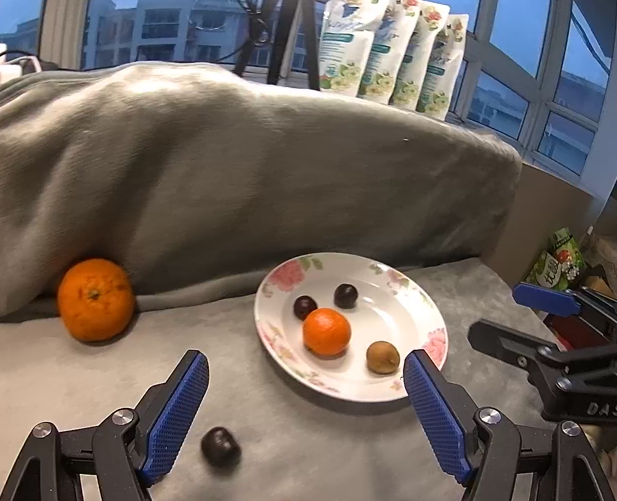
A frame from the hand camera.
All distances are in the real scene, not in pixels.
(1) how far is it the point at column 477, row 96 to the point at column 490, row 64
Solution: 19.8 centimetres
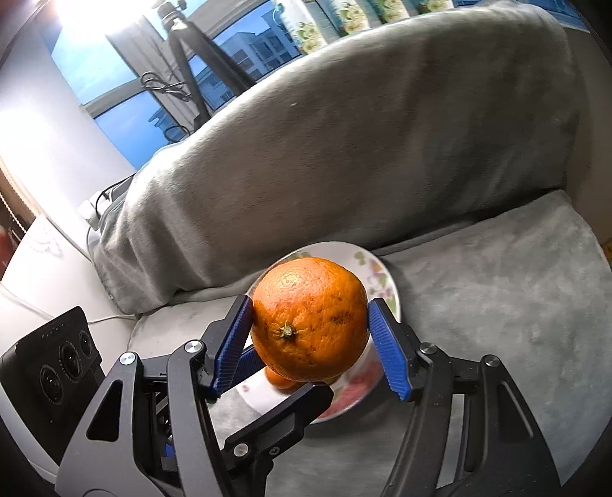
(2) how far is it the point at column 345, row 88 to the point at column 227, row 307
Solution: 30.4 centimetres
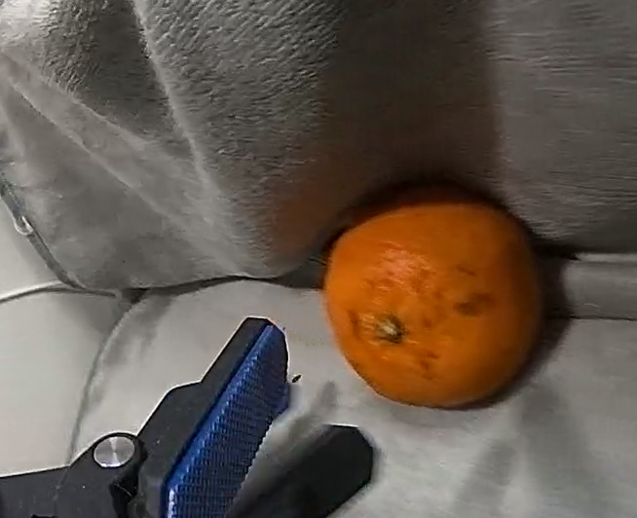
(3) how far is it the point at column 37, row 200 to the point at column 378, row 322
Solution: 23.9 centimetres
